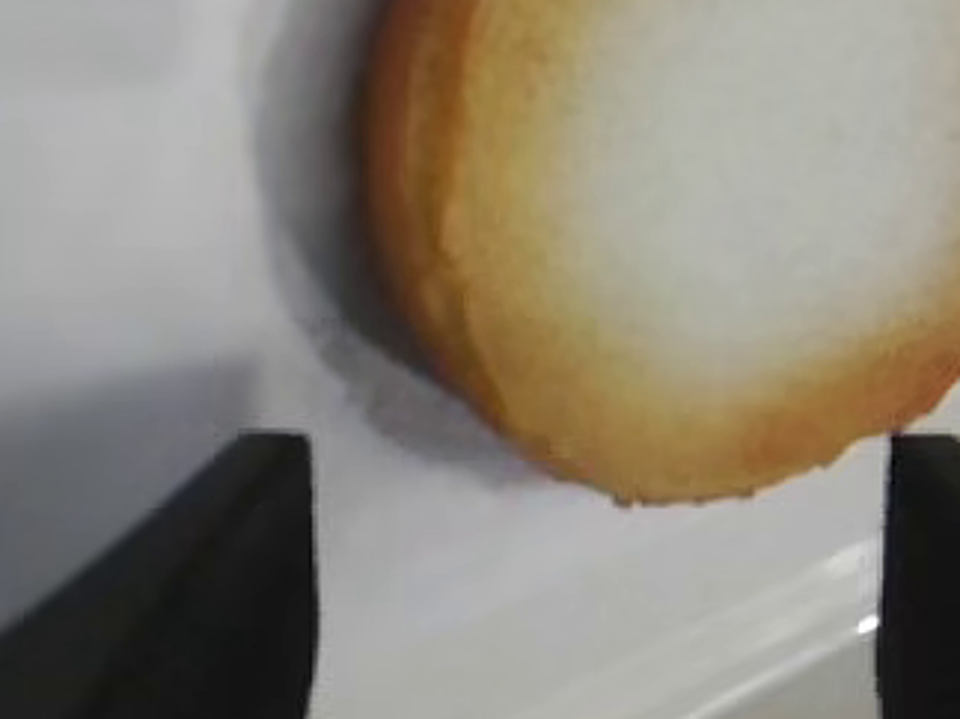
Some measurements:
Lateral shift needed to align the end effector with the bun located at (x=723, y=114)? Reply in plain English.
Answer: Measured left/right from the fingertips, the bun located at (x=723, y=114) sits 1.3 cm to the right.
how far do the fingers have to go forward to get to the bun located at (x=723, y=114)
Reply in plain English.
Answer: Along the tool axis, the bun located at (x=723, y=114) sits beyond the tool tip by 4.9 cm.
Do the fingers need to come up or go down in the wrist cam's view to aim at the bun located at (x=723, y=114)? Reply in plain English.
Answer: Pointing the TCP at the bun located at (x=723, y=114) means moving it in the image up.
